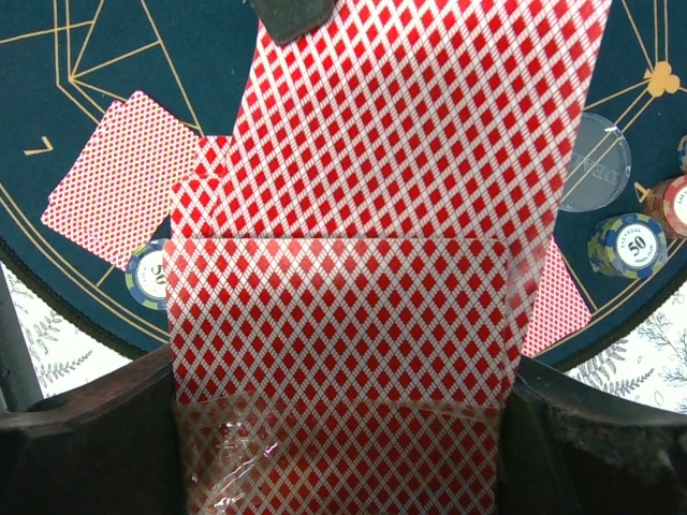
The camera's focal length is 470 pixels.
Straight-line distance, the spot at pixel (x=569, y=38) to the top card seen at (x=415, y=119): 2.8 centimeters.
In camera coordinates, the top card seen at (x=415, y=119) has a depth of 8.3 centimeters.
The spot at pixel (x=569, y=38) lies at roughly 7.7 centimeters from the camera.
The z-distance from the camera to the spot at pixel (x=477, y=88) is 8.1 centimeters.
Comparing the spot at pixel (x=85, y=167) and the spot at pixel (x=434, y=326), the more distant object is the spot at pixel (x=85, y=167).
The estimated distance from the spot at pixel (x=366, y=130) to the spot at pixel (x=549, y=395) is 5.6 centimeters.
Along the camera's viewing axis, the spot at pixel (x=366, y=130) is 8.5 centimeters out.
